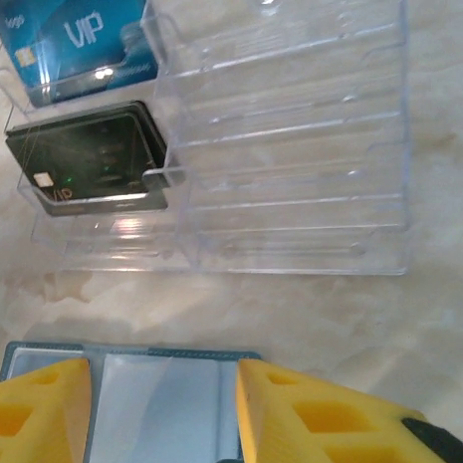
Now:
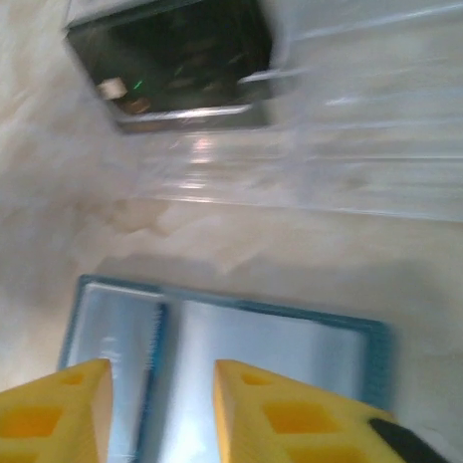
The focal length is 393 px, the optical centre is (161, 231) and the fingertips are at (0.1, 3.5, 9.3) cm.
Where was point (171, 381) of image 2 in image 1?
[94, 429]
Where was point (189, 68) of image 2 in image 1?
[104, 164]
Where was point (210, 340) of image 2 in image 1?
[127, 386]
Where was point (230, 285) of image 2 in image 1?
[142, 337]
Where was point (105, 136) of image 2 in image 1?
[35, 220]
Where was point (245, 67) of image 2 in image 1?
[146, 164]
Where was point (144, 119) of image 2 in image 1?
[69, 203]
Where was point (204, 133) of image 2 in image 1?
[118, 216]
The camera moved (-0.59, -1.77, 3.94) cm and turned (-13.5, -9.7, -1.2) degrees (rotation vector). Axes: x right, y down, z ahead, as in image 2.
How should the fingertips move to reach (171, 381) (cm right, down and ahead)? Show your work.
Same point in image 1: (94, 429)
Lens distortion: small
With the camera's turn undone = (94, 429) rotated by (13.5, 9.7, 1.2) degrees = (161, 321)
Disparity in y = 321 - 381 = -60 px
Pixels from centre = 321 - 231 = 90 px
Depth = (focal length * move down - pixels from centre * move ahead) / disparity = (393 * (-1.77) - 90 * 3.94) / (-60) = (-695.61 - 354.6) / (-60) = -1050.21 / (-60) = 17.5 cm
Right of the camera = (x - centre x) * depth / focal length = (171 - 161) * 17.5 / 393 = 0.4 cm
Down from the camera = (y - centre y) * depth / focal length = (381 - 231) * 17.5 / 393 = 6.7 cm
Offset = (right, down, depth) - fingertips = (0.4, 6.7, 17.5) - (0.1, 3.5, 9.3) = (0.3, 3.2, 8.2) cm
Is that point where the fingertips would close? no
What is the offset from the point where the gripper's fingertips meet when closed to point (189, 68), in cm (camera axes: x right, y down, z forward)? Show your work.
Same point in image 1: (104, 164)
Lens distortion: small
With the camera's turn undone = (104, 164) rotated by (13.5, 9.7, 1.2) degrees = (172, 63)
Disparity in x = 172 - 189 = -17 px
Pixels from centre = 172 - 161 = 11 px
Depth = (focal length * move right - pixels from centre * move ahead) / disparity = (393 * (-0.59) - 11 * 3.94) / (-17) = (-231.87 - 43.34) / (-17) = -275.21 / (-17) = 16.2 cm
Right of the camera = (x - centre x) * depth / focal length = (189 - 161) * 16.2 / 393 = 1.2 cm
Down from the camera = (y - centre y) * depth / focal length = (68 - 231) * 16.2 / 393 = -6.7 cm
Offset = (right, down, depth) - fingertips = (1.2, -6.7, 16.2) - (0.1, 3.5, 9.3) = (1.1, -10.2, 6.9) cm
Is that point where the fingertips would close? no
